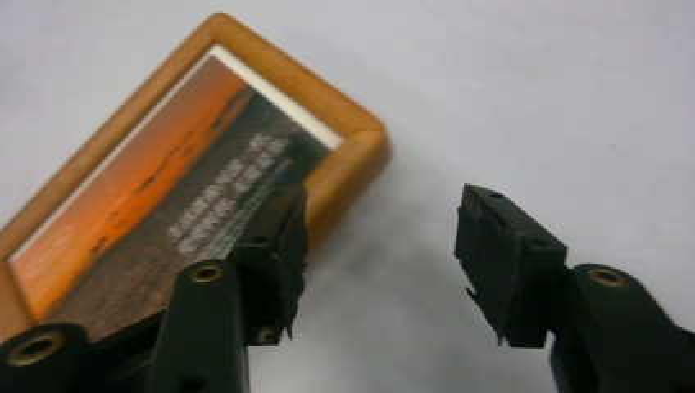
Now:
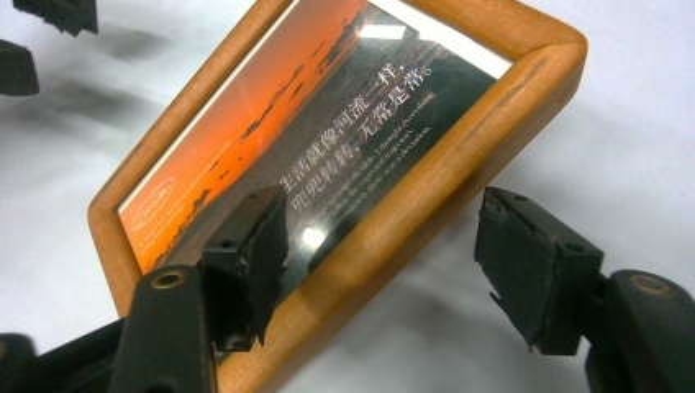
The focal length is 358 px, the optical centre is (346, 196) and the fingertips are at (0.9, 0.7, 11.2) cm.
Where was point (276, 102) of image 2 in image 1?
[169, 161]
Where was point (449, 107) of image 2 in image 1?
[301, 172]
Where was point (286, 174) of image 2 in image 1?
[176, 223]
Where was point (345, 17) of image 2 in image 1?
[226, 92]
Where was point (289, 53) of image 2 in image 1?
[181, 119]
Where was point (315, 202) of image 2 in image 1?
[199, 246]
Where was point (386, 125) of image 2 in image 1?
[255, 183]
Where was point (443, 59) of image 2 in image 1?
[298, 134]
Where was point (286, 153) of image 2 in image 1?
[175, 204]
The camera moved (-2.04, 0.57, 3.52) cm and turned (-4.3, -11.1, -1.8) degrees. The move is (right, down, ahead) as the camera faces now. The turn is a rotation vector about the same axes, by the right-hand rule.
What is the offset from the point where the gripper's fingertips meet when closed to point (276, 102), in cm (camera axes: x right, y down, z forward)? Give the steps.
Match in image 1: (169, 161)
Lens distortion: small
Without the rotation = (169, 161) rotated by (4.3, 11.1, 1.8) degrees = (249, 133)
Shift in y = 133 − 102 = 31 px
Pixels from centre = 133 − 196 = -63 px
Depth = (focal length × move down − pixels from centre × move ahead) / shift = (358 × 0.57 − (-63) × 3.52) / 31 = (204.06 − (-221.76)) / 31 = 425.82 / 31 = 13.7 cm
Right of the camera = (x − centre x) × depth / focal length = (276 − 346) × 13.7 / 358 = -2.7 cm
Down from the camera = (y − centre y) × depth / focal length = (102 − 196) × 13.7 / 358 = -3.6 cm
Offset = (right, down, depth) − fingertips = (-2.7, -3.6, 13.7) − (0.9, 0.7, 11.2) = (-3.6, -4.3, 2.5) cm
Would the fingertips close on that exact spot? no
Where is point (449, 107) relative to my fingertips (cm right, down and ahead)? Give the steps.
Match in image 1: (301, 172)
Lens distortion: small
Without the rotation = (301, 172) rotated by (4.3, 11.1, 1.8) degrees = (372, 145)
Shift in x = 372 − 449 = -77 px
Pixels from centre = 372 − 346 = 26 px
Depth = (focal length × move right − pixels from centre × move ahead) / shift = (358 × (-2.04) − 26 × 3.52) / (-77) = (-730.32 − 91.52) / (-77) = -821.84 / (-77) = 10.7 cm
Right of the camera = (x − centre x) × depth / focal length = (449 − 346) × 10.7 / 358 = 3.1 cm
Down from the camera = (y − centre y) × depth / focal length = (107 − 196) × 10.7 / 358 = -2.7 cm
Offset = (right, down, depth) − fingertips = (3.1, -2.7, 10.7) − (0.9, 0.7, 11.2) = (2.2, -3.4, -0.5) cm
Would the fingertips close on that exact spot? no
